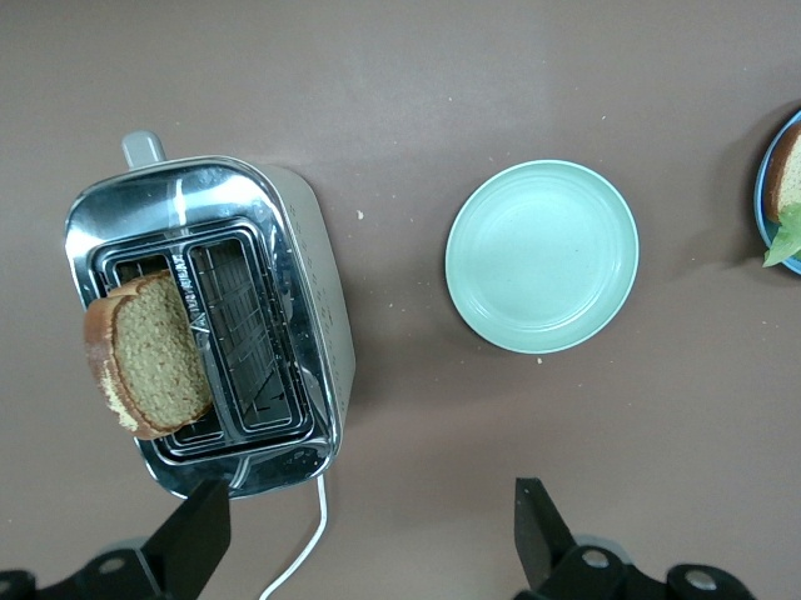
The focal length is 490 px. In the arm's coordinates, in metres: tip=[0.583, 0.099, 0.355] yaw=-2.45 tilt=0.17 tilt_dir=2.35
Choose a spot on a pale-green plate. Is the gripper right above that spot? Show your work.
Pale-green plate: pixel (543, 255)
Spot straight below the gripper: (389, 276)
Gap right in the image ≈ 0.163 m
Gap up in the image ≈ 0.020 m
Image right, in the arm's axes = (cos(yaw), sin(yaw)) = (cos(-2.45), sin(-2.45)) = (-0.770, -0.638)
Image up, in the arm's axes = (-sin(yaw), cos(yaw)) = (0.638, -0.770)
Move = gap right * image right + gap up * image up = 0.163 * (-0.770, -0.638) + 0.020 * (0.638, -0.770) = (-0.113, -0.119) m
Goal = tip + move = (0.583, 0.099) + (-0.113, -0.119) = (0.470, -0.020) m
Length of the move = sqrt((-0.113)^2 + (-0.119)^2) = 0.164 m
Lined up (within 0.02 m)? 0.164 >= 0.02, so no
